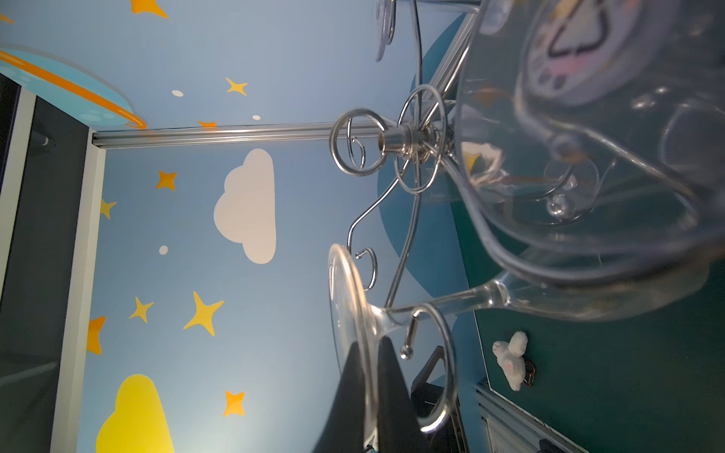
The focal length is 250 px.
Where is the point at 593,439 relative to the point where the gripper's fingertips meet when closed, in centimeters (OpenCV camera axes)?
(35.2, 28.6, 29.6)

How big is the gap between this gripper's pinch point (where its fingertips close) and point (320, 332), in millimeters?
641

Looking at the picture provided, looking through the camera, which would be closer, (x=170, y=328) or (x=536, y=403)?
(x=536, y=403)

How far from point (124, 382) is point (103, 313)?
158mm

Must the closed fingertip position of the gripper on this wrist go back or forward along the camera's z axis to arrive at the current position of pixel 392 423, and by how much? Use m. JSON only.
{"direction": "back", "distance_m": 0.036}

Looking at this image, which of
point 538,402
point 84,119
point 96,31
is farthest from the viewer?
point 84,119

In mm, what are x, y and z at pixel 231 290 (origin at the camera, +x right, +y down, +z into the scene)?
(-345, 202, 659)

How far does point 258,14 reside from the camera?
0.439 meters

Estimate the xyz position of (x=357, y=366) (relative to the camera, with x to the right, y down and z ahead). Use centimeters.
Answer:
(-0.2, 4.5, 7.7)

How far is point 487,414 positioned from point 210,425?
67.7 cm

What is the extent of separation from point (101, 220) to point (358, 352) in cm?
87.8

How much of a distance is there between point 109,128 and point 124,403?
625mm

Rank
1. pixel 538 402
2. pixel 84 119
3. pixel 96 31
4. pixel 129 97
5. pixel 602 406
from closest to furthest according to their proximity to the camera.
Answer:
pixel 602 406, pixel 96 31, pixel 538 402, pixel 129 97, pixel 84 119

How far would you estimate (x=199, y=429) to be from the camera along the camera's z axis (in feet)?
1.908

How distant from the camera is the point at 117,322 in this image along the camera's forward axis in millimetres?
604

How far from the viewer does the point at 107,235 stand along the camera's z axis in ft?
2.109

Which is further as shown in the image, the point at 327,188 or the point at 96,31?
the point at 327,188

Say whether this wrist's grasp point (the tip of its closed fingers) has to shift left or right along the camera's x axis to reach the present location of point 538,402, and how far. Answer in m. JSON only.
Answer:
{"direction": "right", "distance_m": 0.336}

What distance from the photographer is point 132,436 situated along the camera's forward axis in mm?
561

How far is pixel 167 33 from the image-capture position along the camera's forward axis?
0.444 metres

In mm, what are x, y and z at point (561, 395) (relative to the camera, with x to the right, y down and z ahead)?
(339, 304, 437)

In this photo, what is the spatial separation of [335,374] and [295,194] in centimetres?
46.6

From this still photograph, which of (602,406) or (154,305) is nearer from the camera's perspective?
(602,406)

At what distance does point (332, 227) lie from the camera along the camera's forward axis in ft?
2.428

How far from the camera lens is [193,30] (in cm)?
44.6

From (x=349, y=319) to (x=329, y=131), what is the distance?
2.414 ft

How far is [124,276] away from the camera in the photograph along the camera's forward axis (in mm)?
628
